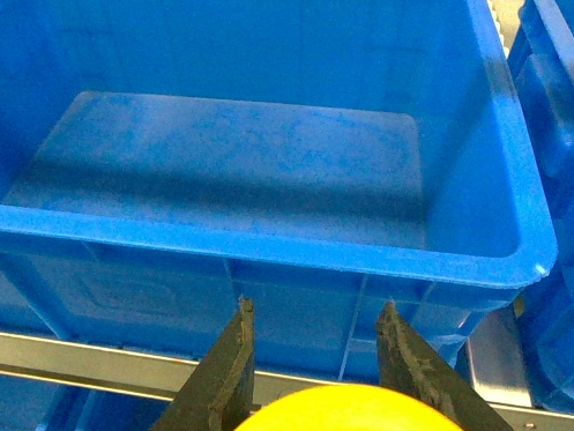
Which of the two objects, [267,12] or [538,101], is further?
[267,12]

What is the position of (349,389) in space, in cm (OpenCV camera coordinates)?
(0.9, 2.6, 7.0)

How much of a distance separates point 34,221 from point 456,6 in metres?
0.353

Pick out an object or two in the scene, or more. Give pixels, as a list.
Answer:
- blue box (239, 244)

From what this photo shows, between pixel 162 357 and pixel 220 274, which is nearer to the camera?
pixel 220 274

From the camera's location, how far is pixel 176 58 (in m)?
0.496

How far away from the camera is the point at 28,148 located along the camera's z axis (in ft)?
1.553

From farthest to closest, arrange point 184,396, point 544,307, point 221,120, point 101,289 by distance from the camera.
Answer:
point 221,120 > point 544,307 > point 101,289 > point 184,396

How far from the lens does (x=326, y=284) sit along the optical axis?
0.710 feet

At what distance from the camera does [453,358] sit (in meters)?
0.283

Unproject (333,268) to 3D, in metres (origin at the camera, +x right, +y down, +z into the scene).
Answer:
(0.019, 0.023, 0.198)

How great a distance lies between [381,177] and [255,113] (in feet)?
0.523

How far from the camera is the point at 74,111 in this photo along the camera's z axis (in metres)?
0.523

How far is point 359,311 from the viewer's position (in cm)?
23.4

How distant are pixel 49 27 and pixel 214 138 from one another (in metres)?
0.205

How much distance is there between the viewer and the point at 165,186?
45.8 cm

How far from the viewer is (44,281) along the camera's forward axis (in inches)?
10.47

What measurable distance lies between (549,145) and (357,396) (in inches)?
11.36
